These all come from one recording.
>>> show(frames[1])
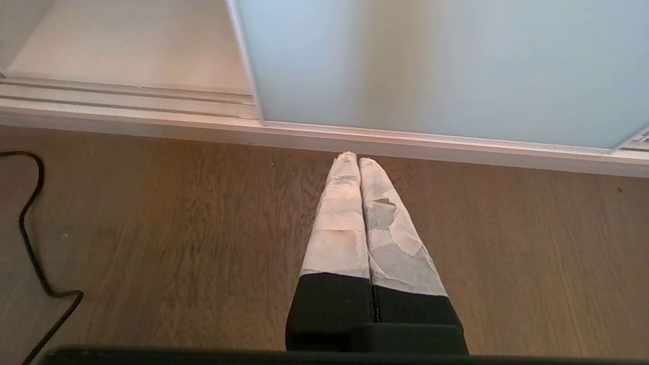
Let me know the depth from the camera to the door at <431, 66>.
56.5 cm

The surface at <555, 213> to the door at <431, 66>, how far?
48.7 cm

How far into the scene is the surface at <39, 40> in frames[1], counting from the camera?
84.8 cm

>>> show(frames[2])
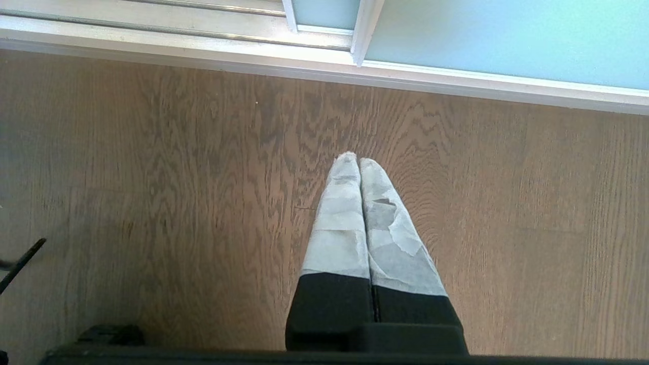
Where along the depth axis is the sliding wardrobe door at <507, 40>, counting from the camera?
36.9 cm

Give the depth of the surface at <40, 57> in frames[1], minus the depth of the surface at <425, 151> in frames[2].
26.4 cm

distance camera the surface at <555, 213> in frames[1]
75.8 cm

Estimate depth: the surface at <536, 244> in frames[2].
57.6 cm

